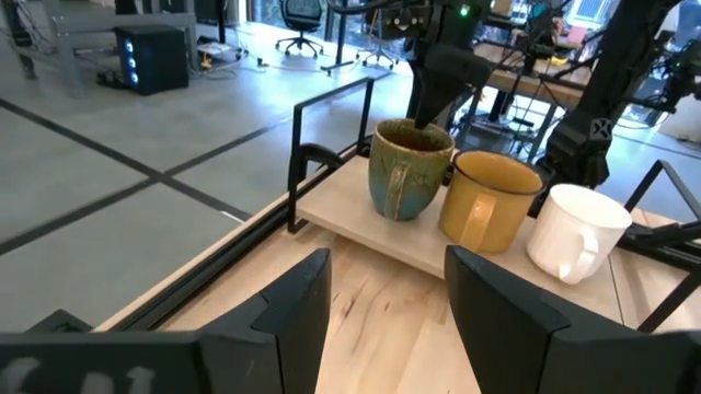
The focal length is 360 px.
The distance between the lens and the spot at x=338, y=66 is 436.9 centimeters.
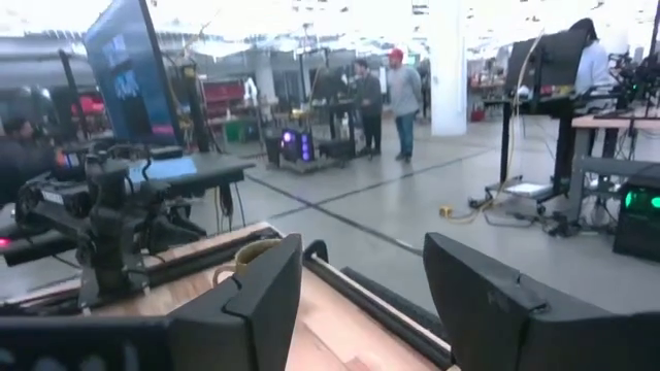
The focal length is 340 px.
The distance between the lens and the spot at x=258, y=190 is 387.2 centimeters.
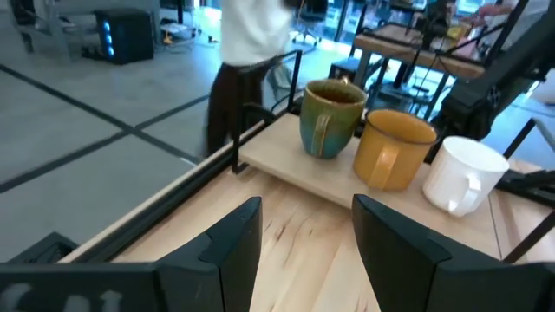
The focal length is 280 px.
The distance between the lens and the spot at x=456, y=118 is 54.8 centimeters.
